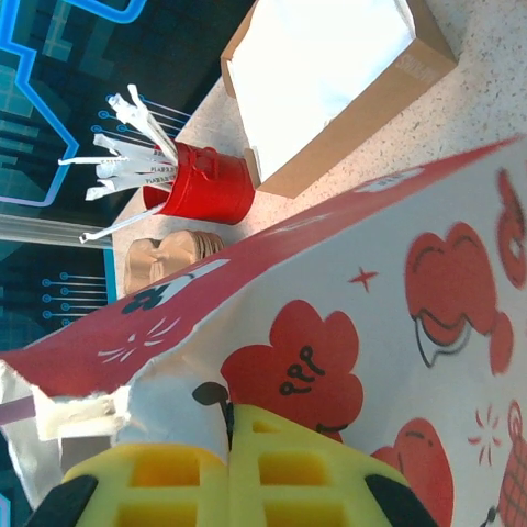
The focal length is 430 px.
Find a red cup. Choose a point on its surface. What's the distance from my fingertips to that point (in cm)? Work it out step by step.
Where the fingertips would meet: pixel (229, 427), depth: about 9.3 cm
Red cup: pixel (213, 187), depth: about 52.1 cm
Forward = object depth - fingertip depth = 52.1 - 9.3 = 42.8 cm
Right of the fingertips: about -1.3 cm
Down from the fingertips: about -13.2 cm
Total distance = sqrt(forward^2 + right^2 + down^2) = sqrt(42.8^2 + (-1.3)^2 + (-13.2)^2) = 44.8 cm
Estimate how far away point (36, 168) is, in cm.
80.4
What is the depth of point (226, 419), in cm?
8.0
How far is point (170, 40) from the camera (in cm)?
60.3
